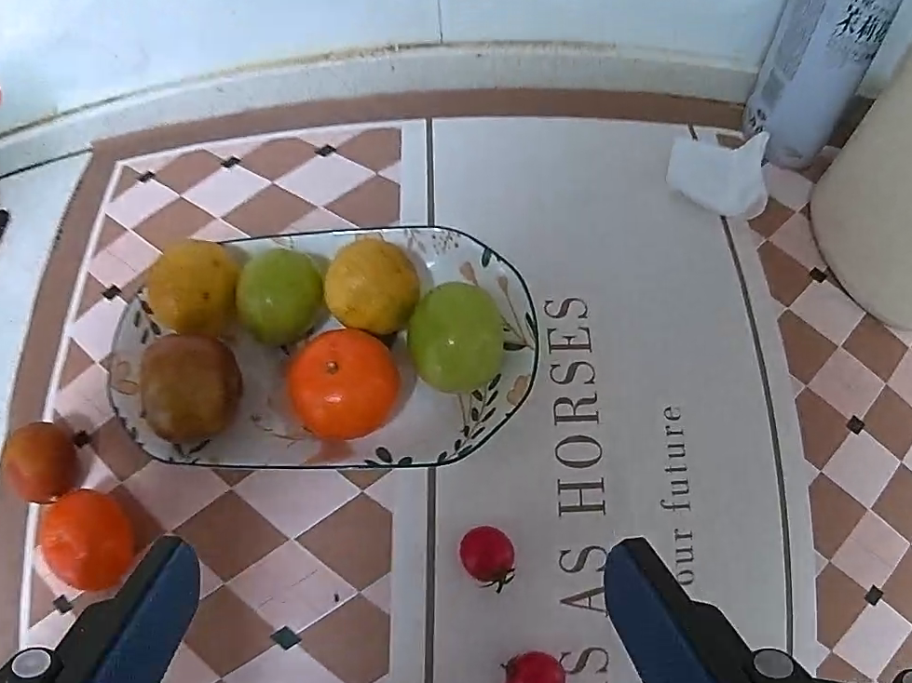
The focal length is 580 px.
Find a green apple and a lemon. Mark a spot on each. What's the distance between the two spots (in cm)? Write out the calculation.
Green apple: at (457, 321), depth ≈ 30.3 cm
Lemon: at (369, 278), depth ≈ 32.2 cm
Difference across the image ≈ 5.5 cm
Depth difference = 32.2 - 30.3 = 1.9 cm
Straight-line distance = sqrt(difference across the image^2 + depth difference^2) = sqrt(5.5^2 + 1.9^2) = 5.8 cm
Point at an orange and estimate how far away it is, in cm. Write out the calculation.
Location: (344, 375)
Opposite edges: (320, 335), (367, 433)
Span in the image = sqrt((367 - 320)^2 + (433 - 335)^2) = 109 px
Physical span ≈ 6.0 cm
Depth = focal length * physical span / span in the image = 580 * 6.0 / 109 = 31.9 cm
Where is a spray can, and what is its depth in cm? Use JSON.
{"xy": [830, 64], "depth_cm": 27.9}
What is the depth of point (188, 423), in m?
0.31
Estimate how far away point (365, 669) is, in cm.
30.0
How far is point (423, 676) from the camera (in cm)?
29.6
